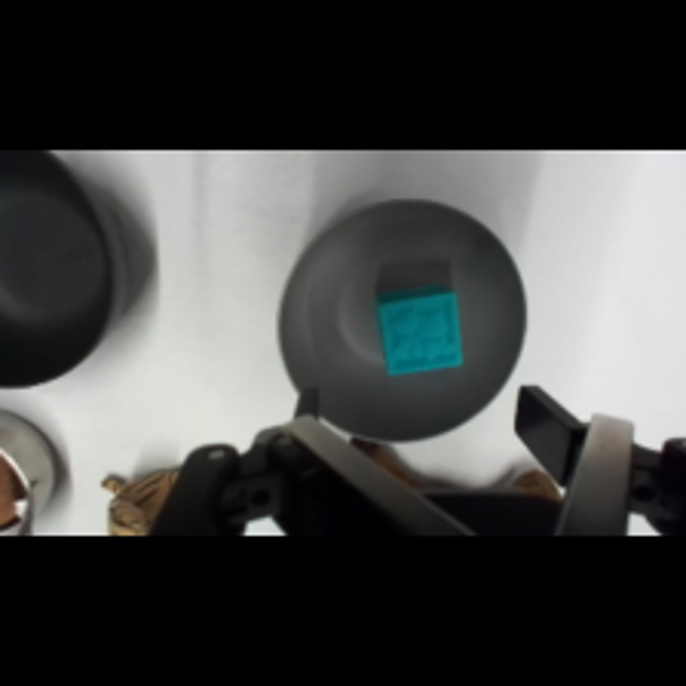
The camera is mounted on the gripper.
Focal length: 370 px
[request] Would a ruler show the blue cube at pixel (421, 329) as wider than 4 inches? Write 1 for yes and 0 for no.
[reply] 0
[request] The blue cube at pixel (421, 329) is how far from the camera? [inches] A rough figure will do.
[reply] 11 inches
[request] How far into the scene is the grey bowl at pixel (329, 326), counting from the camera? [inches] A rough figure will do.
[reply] 12 inches
